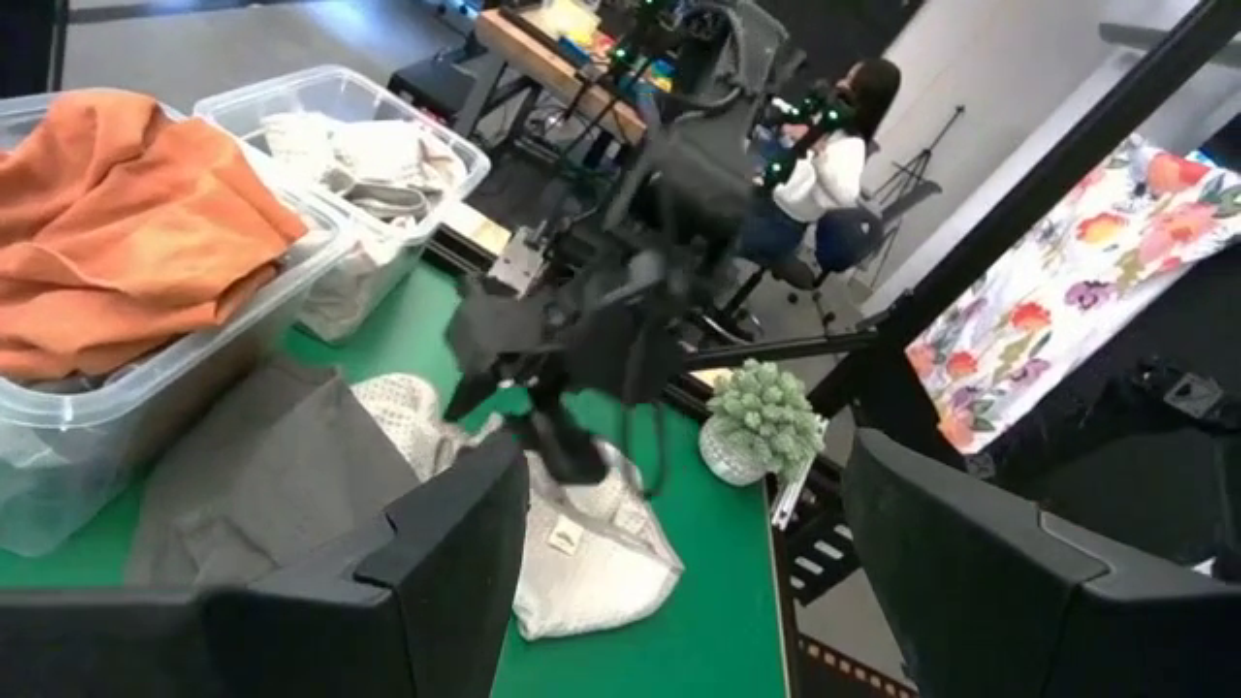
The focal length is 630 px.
Q: If a person carried the green spiky plant ball to the rust-orange towel at (148, 231), would they be moving it farther from the camera or closer to the camera?
A: Closer.
Q: Which direction, right or left, gets the rust-orange towel at (148, 231) over to the green spiky plant ball?
A: Right.
Q: Given a maximum jaw aperture of 20 cm, is the green spiky plant ball too wide to be grasped between the jaws?
A: No.
Q: Vertically in the image, from the grey cloth at (286, 468) to the rust-orange towel at (148, 231): up or down?
A: Up.
Q: On the image's horizontal axis, does the green spiky plant ball fall left or right of the grey cloth at (286, 468)?
A: Right.
Q: Toward the rust-orange towel at (148, 231), does the green spiky plant ball need to move up or down in the image?
A: Up.
Q: Is the green spiky plant ball supposed to come closer to the camera or go farther from the camera to get to the grey cloth at (286, 468)?
A: Closer.
